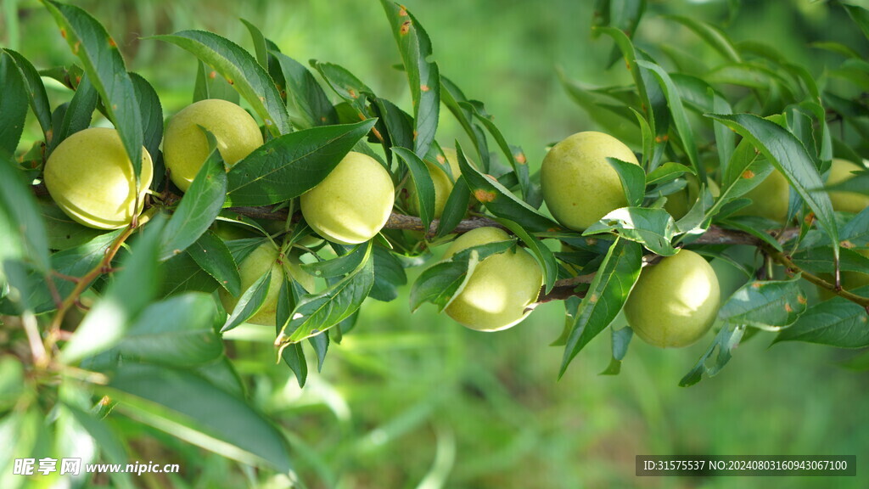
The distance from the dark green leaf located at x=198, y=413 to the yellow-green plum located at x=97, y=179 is 12.7 centimetres.
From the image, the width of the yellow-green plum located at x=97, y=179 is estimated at 4.5 centimetres.
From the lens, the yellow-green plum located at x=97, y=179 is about 34.7 centimetres away.
